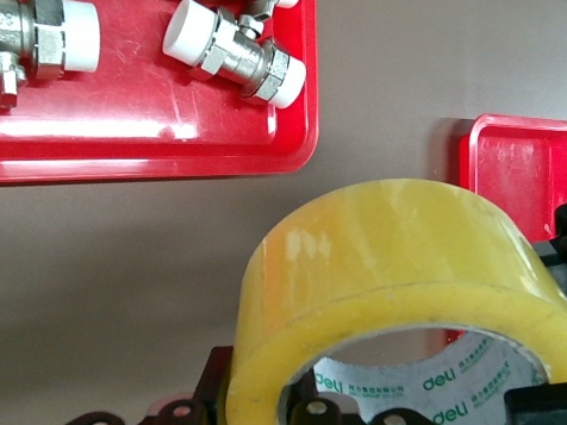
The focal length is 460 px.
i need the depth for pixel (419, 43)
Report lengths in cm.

50.6 cm.

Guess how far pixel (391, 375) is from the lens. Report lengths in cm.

18.6 cm.

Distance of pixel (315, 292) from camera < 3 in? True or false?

False.

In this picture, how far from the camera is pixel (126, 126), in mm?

329 mm.

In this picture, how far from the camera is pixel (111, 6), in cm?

31.7 cm.

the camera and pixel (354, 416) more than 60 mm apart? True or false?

True.

